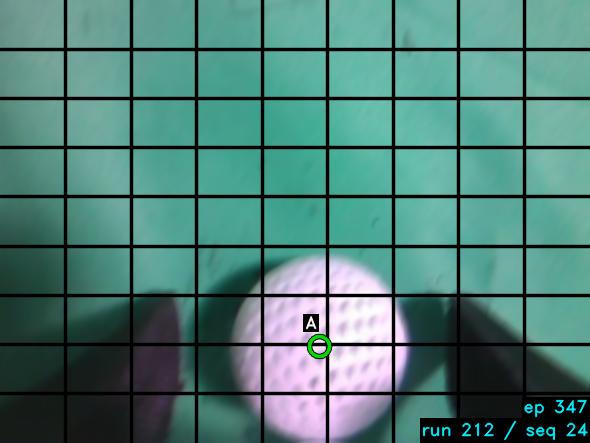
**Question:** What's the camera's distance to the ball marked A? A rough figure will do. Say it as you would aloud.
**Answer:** ten centimetres

